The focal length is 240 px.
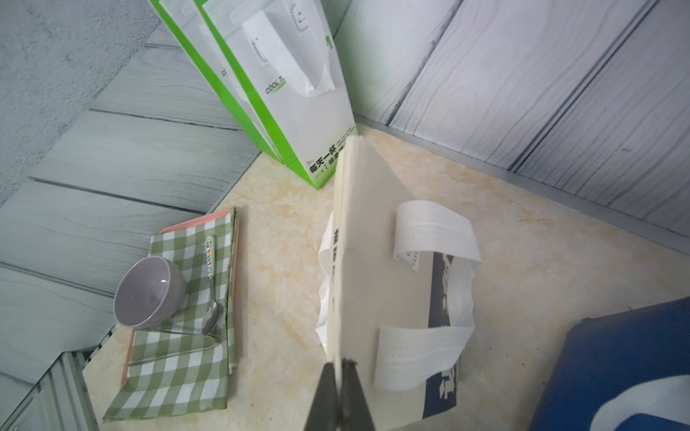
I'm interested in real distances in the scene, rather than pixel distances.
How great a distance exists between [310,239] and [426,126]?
0.261m

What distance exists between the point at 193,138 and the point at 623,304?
2.200 ft

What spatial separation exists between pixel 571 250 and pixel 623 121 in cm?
13.4

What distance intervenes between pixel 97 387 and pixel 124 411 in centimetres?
12.3

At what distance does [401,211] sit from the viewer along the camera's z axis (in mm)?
137

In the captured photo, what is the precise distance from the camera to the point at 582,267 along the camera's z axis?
28.3 centimetres

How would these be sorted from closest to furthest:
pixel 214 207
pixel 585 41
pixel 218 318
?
pixel 585 41 → pixel 218 318 → pixel 214 207

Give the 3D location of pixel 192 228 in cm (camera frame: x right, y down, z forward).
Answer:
(-30.1, -0.1, 49.2)

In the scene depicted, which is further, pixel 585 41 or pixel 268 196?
pixel 268 196

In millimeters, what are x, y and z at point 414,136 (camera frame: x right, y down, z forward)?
(132, -153, 429)

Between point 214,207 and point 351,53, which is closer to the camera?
point 351,53

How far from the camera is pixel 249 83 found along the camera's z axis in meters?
0.275

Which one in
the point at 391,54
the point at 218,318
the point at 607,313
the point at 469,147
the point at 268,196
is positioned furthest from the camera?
the point at 268,196

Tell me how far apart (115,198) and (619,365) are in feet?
2.220

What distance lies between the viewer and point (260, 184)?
1.625ft

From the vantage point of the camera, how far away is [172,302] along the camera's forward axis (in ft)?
1.289

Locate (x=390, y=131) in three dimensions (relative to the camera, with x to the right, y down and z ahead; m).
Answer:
(0.091, -0.166, 0.442)

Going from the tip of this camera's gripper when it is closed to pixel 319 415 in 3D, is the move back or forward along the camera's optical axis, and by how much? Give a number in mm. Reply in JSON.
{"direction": "back", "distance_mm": 28}

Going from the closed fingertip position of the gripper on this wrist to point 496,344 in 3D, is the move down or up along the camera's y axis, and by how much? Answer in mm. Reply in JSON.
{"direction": "down", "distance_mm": 75}

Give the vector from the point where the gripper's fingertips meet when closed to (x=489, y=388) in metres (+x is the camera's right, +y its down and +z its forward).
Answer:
(0.166, 0.116, 0.175)

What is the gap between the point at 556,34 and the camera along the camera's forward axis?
0.727 feet

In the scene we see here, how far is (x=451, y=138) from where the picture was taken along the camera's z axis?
1.257 ft

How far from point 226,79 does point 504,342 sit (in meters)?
0.475

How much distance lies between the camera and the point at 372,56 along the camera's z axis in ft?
1.183

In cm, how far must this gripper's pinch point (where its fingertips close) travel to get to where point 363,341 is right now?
1.2

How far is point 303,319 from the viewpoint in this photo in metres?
0.366
